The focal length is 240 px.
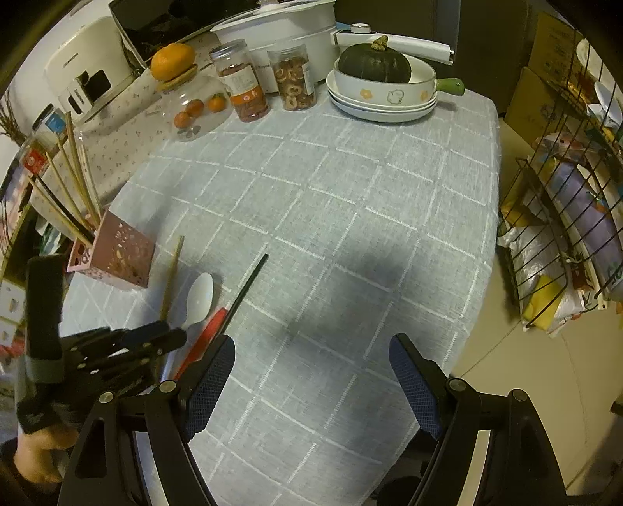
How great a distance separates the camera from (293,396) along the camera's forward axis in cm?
19.5

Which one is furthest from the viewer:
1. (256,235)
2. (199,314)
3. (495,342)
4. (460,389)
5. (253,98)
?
(495,342)

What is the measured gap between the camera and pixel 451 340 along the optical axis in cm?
18.7

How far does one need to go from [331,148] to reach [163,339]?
29.1 centimetres

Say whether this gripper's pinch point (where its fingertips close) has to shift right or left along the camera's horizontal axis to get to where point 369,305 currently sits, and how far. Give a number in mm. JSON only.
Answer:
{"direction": "right", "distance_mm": 50}

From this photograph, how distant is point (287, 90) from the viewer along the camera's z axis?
0.292 meters

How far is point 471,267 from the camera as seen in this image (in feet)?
0.671

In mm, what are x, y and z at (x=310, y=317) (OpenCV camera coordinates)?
(-2, 40, 217)

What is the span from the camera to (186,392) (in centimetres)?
6.7

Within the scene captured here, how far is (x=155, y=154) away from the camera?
1.215ft

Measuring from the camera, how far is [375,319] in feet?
0.678

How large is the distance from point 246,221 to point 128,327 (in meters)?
0.218

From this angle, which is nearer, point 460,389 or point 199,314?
point 460,389

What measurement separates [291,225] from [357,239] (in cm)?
7.1

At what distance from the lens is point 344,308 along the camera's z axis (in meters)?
0.215

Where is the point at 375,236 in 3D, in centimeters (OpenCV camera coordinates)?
(6.2, -3.7, 23.3)

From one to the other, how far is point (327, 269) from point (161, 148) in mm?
443

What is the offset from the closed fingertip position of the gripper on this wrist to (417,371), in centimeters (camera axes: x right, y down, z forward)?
(3.9, 0.1, -4.8)

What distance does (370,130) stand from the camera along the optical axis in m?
0.285

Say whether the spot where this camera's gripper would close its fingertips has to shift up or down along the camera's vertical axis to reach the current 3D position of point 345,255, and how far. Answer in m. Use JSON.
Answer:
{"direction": "up", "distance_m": 0.054}

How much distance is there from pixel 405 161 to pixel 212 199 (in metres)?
0.254

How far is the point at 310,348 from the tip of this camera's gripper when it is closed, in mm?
84

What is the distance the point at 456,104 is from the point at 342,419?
19.29 inches

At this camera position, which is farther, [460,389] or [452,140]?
[452,140]

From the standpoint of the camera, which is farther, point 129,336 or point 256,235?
point 256,235

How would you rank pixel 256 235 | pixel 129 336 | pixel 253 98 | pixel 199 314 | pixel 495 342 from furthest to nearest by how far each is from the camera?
pixel 495 342, pixel 253 98, pixel 256 235, pixel 199 314, pixel 129 336

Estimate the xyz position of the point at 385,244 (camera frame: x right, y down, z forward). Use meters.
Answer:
(0.071, -0.029, 0.229)
